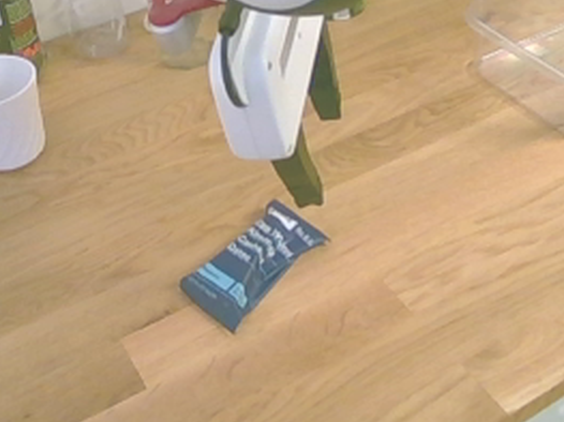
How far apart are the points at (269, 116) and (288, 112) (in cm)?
2.2
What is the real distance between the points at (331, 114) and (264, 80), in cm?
20.3
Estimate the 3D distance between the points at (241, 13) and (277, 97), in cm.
5.1
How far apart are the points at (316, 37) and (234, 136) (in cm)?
10.2
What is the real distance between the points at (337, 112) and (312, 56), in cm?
12.0
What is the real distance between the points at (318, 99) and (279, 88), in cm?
17.4
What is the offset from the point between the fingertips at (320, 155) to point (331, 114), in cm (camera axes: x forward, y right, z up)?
2.5, 1.1, 3.0
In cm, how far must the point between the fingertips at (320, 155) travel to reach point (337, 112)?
4.1
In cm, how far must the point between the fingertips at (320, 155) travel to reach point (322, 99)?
4.5
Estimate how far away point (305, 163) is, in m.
0.56
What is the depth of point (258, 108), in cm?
47.0
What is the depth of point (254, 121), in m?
0.48
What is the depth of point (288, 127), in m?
0.49
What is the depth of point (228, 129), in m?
0.49
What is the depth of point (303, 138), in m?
0.55
